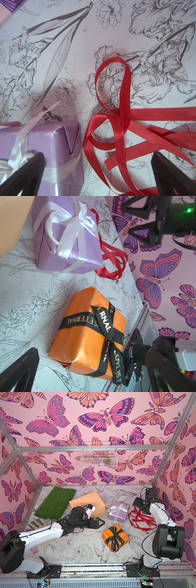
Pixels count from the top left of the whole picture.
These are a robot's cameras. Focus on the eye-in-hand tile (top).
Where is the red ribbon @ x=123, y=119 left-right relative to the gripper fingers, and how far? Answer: From here, 4.4 centimeters right.
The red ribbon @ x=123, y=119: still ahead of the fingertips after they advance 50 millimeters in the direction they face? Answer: yes
